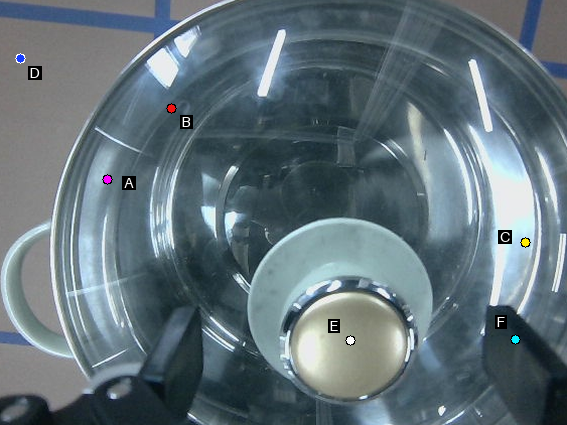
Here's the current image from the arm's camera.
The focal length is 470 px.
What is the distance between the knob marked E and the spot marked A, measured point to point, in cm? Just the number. 12.6
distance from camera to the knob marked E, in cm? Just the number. 14.5
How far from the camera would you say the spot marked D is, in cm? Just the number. 32.0
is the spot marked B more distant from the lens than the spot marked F yes
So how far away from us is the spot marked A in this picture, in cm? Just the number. 20.7
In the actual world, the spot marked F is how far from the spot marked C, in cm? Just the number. 11.0
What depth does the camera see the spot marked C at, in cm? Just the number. 21.3
